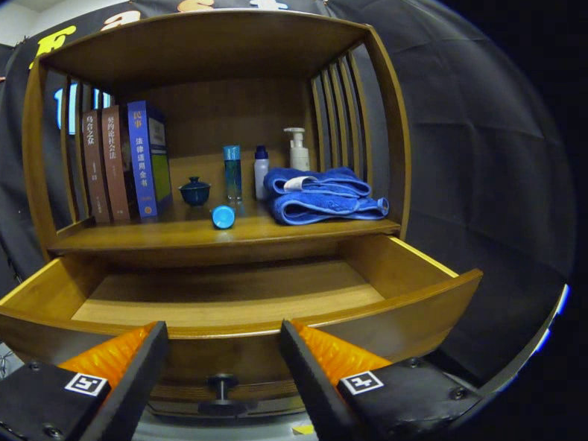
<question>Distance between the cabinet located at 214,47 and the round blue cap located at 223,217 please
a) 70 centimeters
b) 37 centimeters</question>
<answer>b</answer>
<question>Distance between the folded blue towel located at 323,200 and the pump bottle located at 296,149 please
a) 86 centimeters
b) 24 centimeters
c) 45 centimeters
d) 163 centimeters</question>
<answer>b</answer>
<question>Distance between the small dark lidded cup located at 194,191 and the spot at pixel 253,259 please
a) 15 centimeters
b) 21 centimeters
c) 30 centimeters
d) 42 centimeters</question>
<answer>b</answer>
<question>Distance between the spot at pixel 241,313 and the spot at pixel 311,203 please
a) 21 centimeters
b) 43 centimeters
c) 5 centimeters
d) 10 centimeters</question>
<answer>a</answer>
